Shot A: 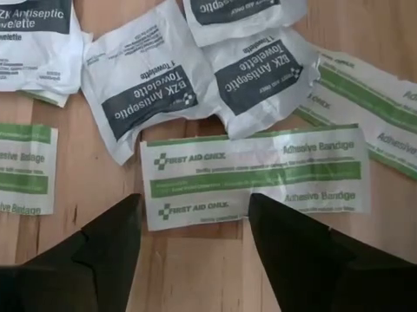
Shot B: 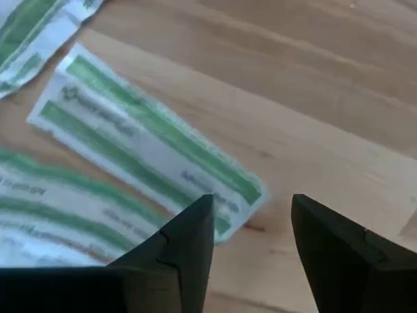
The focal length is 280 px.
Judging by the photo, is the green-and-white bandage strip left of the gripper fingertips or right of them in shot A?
Right.
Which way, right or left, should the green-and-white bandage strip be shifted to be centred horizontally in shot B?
Right.
